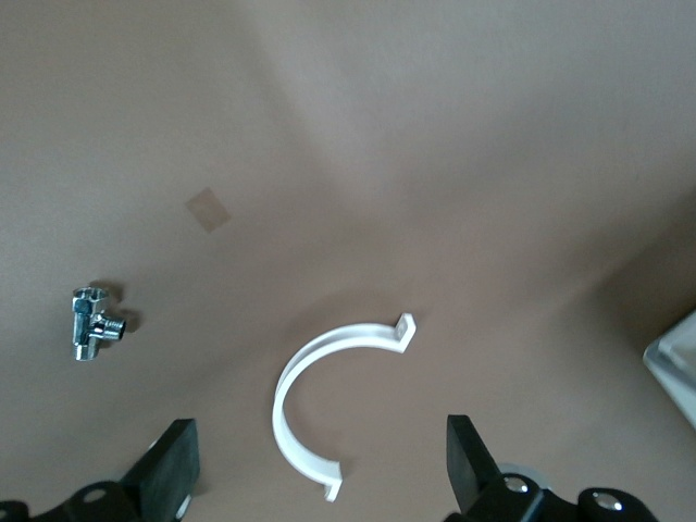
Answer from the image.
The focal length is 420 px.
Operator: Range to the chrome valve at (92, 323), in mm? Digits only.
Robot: 331
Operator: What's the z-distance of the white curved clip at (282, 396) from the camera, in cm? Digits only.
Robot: 37.2
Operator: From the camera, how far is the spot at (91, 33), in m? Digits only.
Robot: 0.286
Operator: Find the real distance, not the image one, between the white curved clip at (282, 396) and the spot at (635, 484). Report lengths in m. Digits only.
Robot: 0.429
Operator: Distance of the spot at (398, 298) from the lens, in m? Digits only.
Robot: 0.375
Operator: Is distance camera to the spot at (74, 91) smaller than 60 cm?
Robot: Yes
